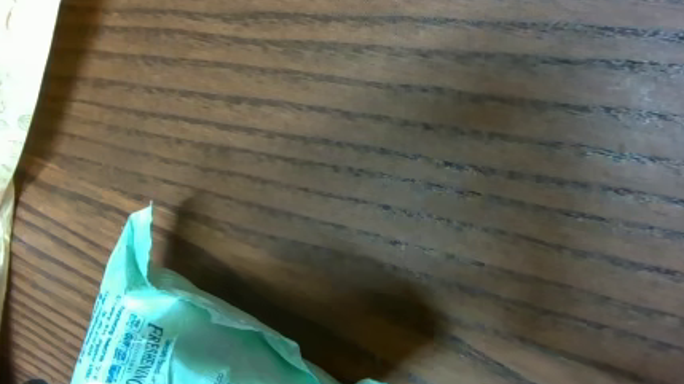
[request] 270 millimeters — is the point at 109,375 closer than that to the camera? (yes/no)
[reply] Yes.
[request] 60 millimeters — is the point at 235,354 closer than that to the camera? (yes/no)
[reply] No.
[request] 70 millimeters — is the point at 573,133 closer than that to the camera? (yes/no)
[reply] No.
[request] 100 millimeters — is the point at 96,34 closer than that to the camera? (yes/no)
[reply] No.
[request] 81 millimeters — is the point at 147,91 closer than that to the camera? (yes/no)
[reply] No.
